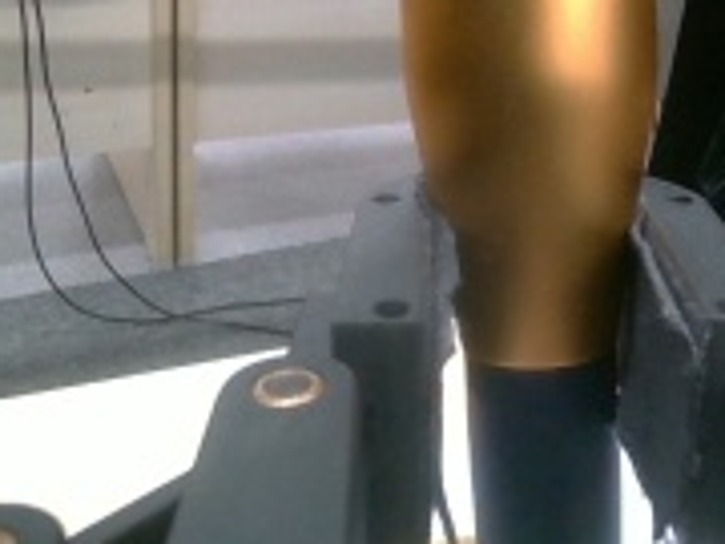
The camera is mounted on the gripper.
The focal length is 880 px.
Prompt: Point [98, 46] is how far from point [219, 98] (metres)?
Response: 0.218

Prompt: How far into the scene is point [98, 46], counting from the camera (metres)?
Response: 1.291

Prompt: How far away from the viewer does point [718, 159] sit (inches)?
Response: 56.5

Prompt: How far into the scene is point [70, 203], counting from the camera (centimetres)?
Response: 145.5

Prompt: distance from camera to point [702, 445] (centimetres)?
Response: 7.6

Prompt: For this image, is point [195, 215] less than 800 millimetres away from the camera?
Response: No

